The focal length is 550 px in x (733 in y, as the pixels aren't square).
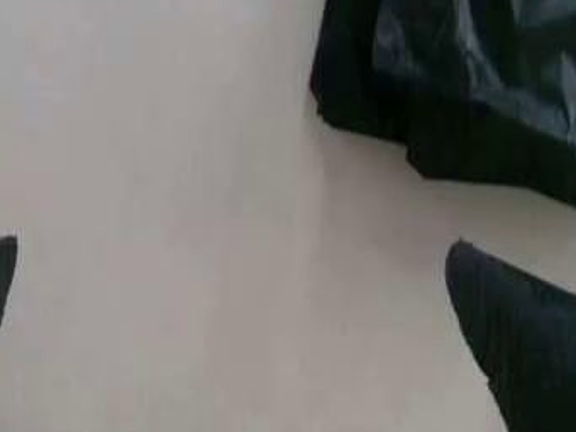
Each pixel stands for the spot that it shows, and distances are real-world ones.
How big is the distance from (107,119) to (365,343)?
0.306 m

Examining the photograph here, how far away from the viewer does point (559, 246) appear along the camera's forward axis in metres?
0.586

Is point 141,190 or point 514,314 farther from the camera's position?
point 141,190

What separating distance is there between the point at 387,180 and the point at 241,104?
14.8 centimetres

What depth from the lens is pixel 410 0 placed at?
0.408 metres

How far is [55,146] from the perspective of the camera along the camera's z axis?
1.630 ft

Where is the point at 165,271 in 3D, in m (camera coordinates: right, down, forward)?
(-0.121, 0.042, 0.536)

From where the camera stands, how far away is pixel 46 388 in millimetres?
544

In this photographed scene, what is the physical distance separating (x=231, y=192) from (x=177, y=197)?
0.052 metres

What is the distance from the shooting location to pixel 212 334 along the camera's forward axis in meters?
0.556

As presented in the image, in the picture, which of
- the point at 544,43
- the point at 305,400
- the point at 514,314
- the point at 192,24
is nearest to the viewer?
the point at 514,314

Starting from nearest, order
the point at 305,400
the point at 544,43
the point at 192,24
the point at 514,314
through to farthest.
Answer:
the point at 514,314, the point at 544,43, the point at 192,24, the point at 305,400

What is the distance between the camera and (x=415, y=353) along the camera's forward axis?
0.591 metres

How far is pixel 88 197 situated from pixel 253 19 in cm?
19.7

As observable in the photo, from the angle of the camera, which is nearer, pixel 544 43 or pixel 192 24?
pixel 544 43

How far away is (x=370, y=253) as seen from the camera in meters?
0.561

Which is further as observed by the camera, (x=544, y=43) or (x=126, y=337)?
(x=126, y=337)

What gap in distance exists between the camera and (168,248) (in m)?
0.532

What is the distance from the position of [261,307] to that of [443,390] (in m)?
0.202

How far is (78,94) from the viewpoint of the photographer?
1.610 ft

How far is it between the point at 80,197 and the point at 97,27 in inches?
4.73

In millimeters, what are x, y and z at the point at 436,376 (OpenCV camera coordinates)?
(151, 126, 600)

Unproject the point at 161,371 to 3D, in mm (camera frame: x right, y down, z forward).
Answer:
(-130, 122, 558)
